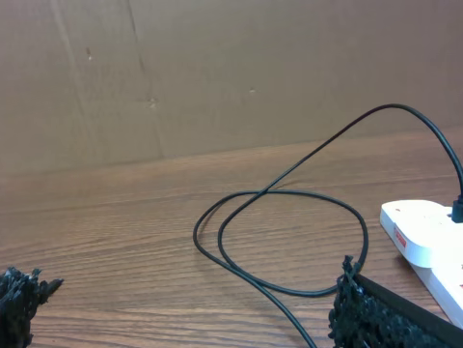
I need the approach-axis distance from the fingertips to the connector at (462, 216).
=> 15.4 cm or so.
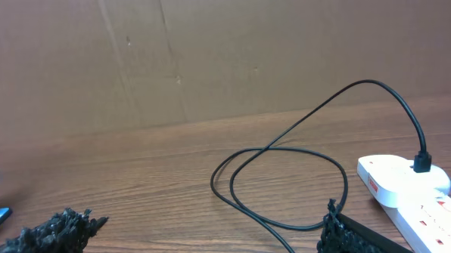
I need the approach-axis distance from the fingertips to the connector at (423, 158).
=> 15.6 cm or so.
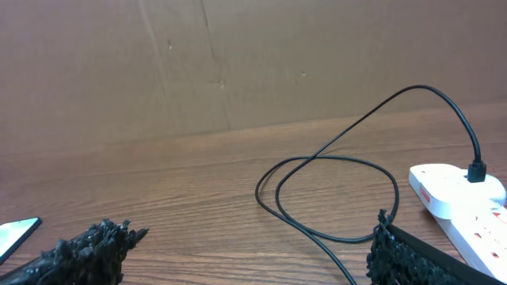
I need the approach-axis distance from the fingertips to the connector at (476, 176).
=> 15.4 cm or so.
